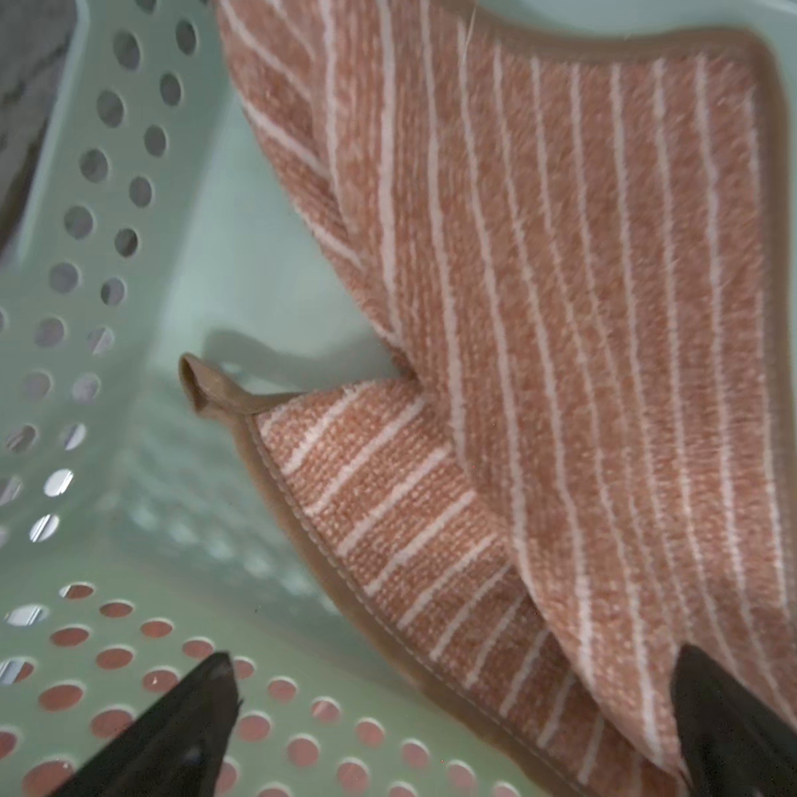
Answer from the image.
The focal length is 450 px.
Question: is the gripper left of the mint-green basket located at (3, 427)?
(A) No
(B) Yes
Answer: A

Question: To end up at the mint-green basket located at (3, 427), should the square dishcloth located at (553, 309) be nudged left or right?
(A) right
(B) left
Answer: B

Question: Would moving the gripper ahead by 10 cm leave its fingertips short of the mint-green basket located at (3, 427)?
(A) Yes
(B) No
Answer: B

Question: Considering only up and down in the image, which one takes the gripper away from the square dishcloth located at (553, 309)?
(A) down
(B) up
Answer: A

